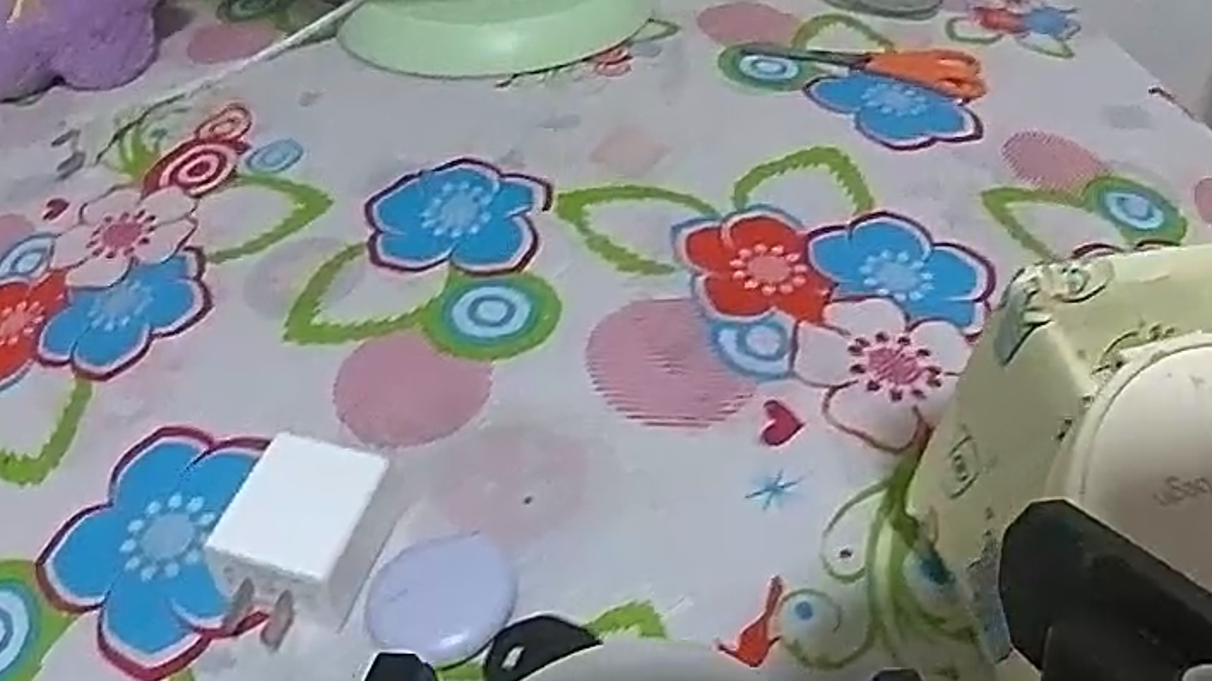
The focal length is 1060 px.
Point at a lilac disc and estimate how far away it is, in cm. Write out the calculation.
Position in the image: (440, 594)
Edges: (365, 598), (516, 598)
Size in the image = 516 - 365 = 151 px
Actual size ≈ 4.2 cm
Depth = focal length · actual size / size in the image = 1060 · 4.2 / 151 = 29.5 cm
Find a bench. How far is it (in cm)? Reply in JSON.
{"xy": [454, 312], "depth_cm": 36.9}
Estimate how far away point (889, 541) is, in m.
0.299
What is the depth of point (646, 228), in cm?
40.6
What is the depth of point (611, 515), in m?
0.305
